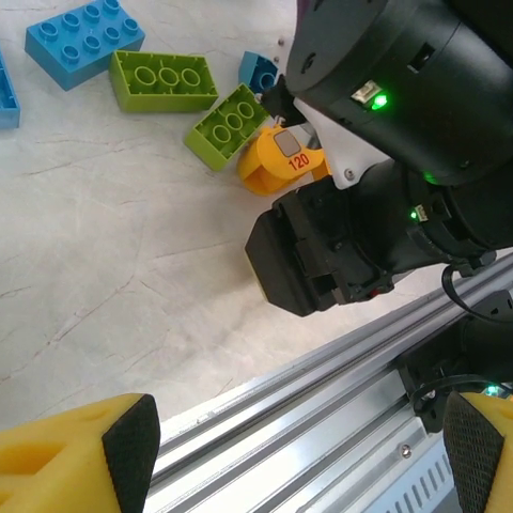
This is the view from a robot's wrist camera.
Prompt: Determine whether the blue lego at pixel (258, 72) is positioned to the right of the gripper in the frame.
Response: nope

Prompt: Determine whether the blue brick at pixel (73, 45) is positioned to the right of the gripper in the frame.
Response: nope

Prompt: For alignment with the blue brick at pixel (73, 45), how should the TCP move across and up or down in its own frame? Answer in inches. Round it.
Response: 5 left; 3 up

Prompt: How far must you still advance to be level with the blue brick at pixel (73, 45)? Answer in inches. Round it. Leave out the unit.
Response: 8

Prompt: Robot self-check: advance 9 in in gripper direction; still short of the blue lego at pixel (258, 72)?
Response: yep

